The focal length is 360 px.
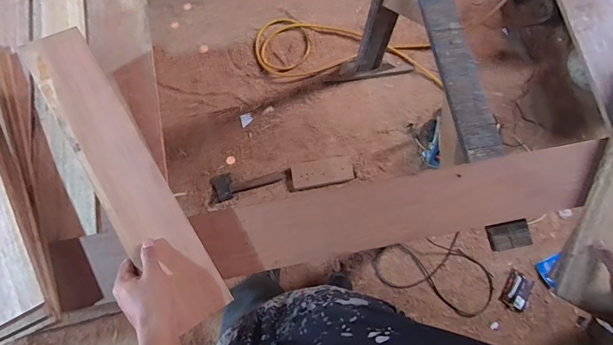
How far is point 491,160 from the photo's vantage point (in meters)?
0.741

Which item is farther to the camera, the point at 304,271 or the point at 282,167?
the point at 282,167

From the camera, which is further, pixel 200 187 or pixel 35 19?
pixel 200 187

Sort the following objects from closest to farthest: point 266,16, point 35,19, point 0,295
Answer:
point 0,295 → point 35,19 → point 266,16

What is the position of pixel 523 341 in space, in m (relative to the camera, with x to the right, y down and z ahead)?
(0.774, 0.604, 1.307)

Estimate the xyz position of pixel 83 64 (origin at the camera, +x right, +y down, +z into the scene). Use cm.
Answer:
(-39.0, -18.9, 63.4)

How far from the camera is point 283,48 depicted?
1617 millimetres

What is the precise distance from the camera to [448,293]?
135.5 centimetres

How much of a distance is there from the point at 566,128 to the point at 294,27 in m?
1.221

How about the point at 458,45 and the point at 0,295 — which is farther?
the point at 458,45

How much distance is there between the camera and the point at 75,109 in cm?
61.6

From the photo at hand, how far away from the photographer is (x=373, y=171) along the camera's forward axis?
1.474 meters

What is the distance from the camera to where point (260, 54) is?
1.616 meters

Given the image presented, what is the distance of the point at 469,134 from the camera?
0.765m

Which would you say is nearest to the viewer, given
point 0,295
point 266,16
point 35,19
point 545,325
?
point 0,295

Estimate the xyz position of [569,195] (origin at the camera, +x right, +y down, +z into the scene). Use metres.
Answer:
(0.531, 0.047, 0.731)

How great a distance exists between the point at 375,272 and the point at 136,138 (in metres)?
1.044

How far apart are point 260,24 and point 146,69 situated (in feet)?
3.290

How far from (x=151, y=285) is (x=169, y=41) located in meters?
1.339

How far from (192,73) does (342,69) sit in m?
0.651

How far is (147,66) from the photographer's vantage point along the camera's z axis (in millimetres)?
750

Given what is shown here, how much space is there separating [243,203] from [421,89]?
896 mm

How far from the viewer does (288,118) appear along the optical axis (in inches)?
61.63
